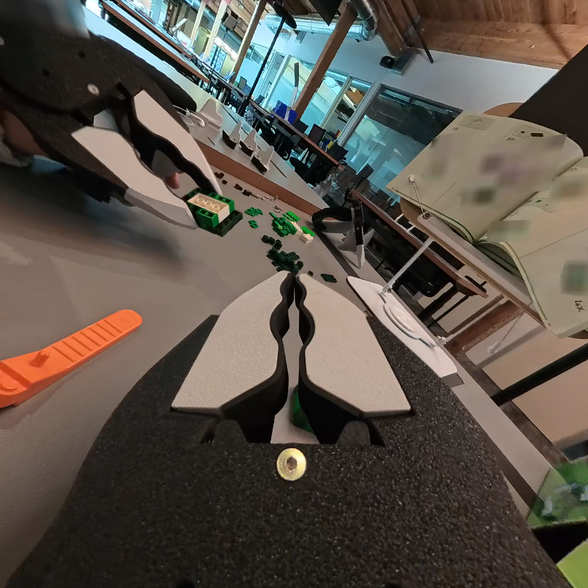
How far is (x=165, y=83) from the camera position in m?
0.503

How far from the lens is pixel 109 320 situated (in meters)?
0.146

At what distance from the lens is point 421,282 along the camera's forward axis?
2.345 m

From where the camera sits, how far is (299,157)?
4.364 meters

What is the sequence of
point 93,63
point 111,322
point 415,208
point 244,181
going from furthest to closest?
point 244,181, point 415,208, point 93,63, point 111,322

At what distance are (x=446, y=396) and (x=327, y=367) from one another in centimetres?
3.3

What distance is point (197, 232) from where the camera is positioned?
0.939 ft

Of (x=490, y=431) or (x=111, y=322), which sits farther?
(x=490, y=431)

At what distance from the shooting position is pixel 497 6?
127.87 inches

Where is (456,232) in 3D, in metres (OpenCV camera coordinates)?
(0.254, -0.096, 0.386)

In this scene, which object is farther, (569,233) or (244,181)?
(244,181)

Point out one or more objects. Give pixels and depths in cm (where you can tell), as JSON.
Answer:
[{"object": "open instruction booklet", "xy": [496, 197]}, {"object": "assembly", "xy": [213, 210], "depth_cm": 21.2}]

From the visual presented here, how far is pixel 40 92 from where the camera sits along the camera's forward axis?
0.487 ft

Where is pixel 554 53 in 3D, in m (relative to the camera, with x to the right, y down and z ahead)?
(3.118, -2.880, 2.950)

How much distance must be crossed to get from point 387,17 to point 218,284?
627.4cm

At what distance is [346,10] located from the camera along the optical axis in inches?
156.08

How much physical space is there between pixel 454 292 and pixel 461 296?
1883 mm

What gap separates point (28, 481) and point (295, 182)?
33.08 inches
